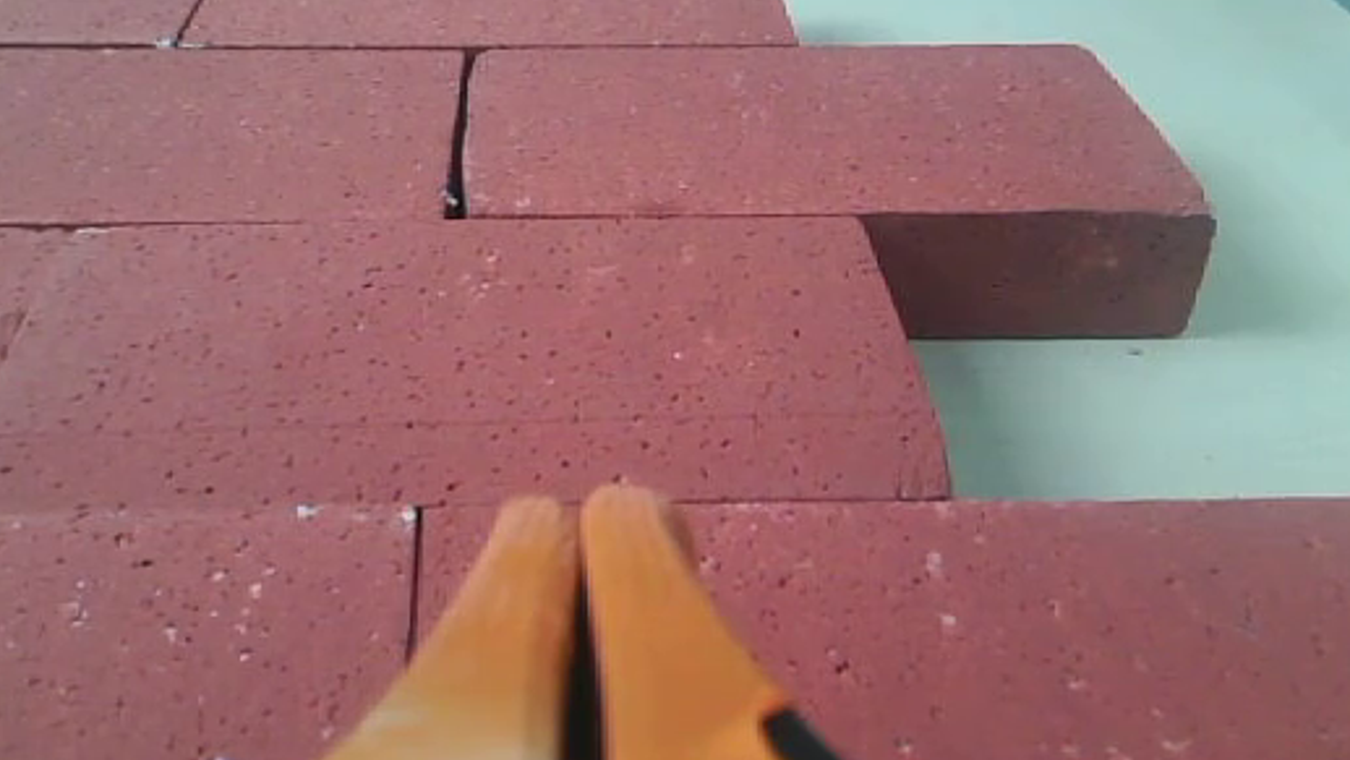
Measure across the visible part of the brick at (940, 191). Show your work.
Real size ≈ 23.0 cm
Opposite edges: (468, 191), (1202, 191)
Size in pixels = 1202 − 468 = 734 px
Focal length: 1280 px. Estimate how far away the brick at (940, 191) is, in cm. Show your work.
Distance from the camera = focal length × real size / size in pixels = 1280 × 23.0 / 734 = 40.1 cm
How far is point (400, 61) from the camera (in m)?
0.480
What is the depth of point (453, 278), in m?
0.364
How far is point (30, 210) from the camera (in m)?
0.393
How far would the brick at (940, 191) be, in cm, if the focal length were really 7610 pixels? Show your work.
Distance from the camera = focal length × real size / size in pixels = 7610 × 23.0 / 734 = 238.5 cm
